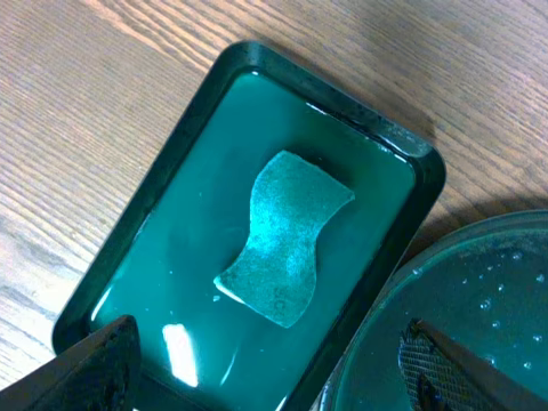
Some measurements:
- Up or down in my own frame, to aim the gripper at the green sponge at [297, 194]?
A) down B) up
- A) down
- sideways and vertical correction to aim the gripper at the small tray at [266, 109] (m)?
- 0.004 metres left; 0.010 metres up.
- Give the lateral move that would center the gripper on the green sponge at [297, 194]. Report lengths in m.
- 0.019 metres right.
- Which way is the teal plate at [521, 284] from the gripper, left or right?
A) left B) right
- B) right
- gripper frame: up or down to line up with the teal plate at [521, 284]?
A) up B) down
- B) down
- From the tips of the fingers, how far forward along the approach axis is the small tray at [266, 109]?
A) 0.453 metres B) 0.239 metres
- B) 0.239 metres
